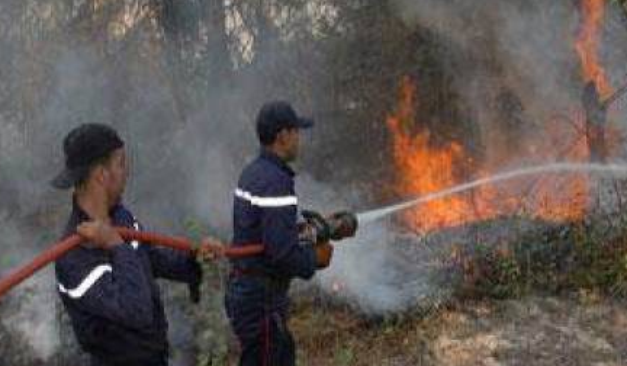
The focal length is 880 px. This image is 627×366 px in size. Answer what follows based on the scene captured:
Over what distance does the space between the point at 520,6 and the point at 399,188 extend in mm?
3156

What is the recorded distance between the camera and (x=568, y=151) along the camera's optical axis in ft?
38.6

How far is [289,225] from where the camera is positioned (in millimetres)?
5045

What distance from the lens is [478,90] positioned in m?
13.1

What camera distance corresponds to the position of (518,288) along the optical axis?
28.9 feet

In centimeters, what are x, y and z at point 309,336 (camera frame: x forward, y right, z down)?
(897, -4, 155)

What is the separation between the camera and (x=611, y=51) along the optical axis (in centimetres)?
1346

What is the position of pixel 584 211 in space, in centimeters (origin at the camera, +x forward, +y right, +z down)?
(984, 304, 32)

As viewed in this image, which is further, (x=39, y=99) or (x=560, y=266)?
(x=39, y=99)

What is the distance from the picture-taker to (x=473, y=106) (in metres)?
13.2

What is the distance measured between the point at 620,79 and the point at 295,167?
527 cm

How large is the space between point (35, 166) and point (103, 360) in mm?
12121

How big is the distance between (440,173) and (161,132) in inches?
205

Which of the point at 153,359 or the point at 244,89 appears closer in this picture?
the point at 153,359

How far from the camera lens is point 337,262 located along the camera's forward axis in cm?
1027

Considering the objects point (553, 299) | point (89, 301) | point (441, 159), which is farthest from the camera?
point (441, 159)

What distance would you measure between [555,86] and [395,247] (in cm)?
395

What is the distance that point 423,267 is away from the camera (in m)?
9.65

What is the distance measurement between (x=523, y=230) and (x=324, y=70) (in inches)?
225

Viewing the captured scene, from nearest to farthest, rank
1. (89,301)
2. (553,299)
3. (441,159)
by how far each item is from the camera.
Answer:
(89,301) < (553,299) < (441,159)

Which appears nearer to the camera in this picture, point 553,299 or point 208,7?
point 553,299

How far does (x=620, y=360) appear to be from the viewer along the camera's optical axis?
282 inches

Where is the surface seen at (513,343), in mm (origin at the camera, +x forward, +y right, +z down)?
(7670, 1740, 1397)
